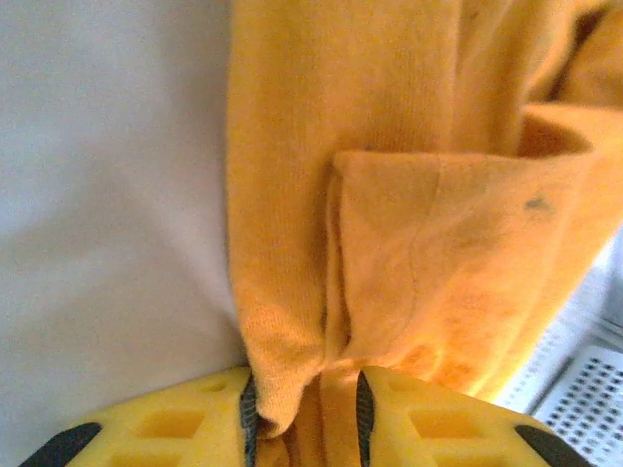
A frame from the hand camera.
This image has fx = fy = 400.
the depth at the surface at (302, 227)?
A. 8.2 cm
B. 31.1 cm
C. 16.0 cm
D. 60.6 cm
Answer: A. 8.2 cm
how far is the surface at (221, 237) from the surface at (208, 278) in real life
Use centimetres.
Answer: 0.8 cm
Is the surface at (497, 172) further away from the camera than the surface at (293, 119)?
A. No
B. Yes
Answer: B. Yes
